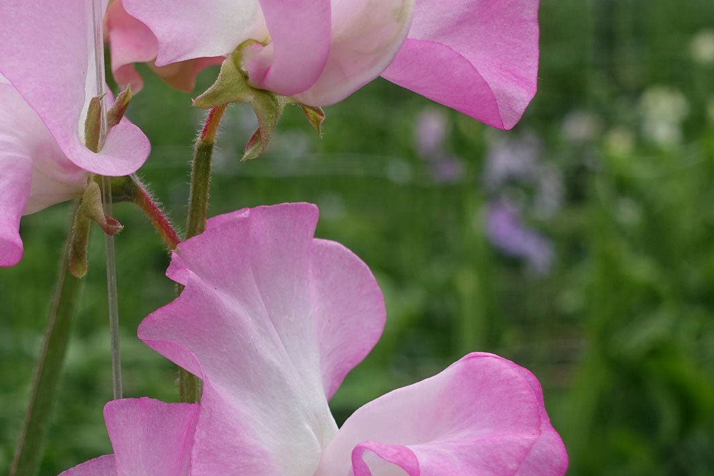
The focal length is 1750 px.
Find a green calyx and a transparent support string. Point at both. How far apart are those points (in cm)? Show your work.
Green calyx: at (255, 98), depth ~ 19.6 cm
Transparent support string: at (99, 69), depth ~ 19.0 cm
Gap across the image ~ 1.7 cm
Depth gap = 19.6 - 19.0 = 0.6 cm
Distance = sqrt(gap across the image**2 + depth gap**2) = sqrt(1.7**2 + 0.6**2) = 1.8 cm
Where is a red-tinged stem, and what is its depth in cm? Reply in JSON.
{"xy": [199, 218], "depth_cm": 19.2}
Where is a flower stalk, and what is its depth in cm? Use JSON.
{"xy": [26, 462], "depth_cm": 20.0}
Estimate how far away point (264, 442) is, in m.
0.187
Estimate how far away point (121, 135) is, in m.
0.190
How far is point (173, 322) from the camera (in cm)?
18.1
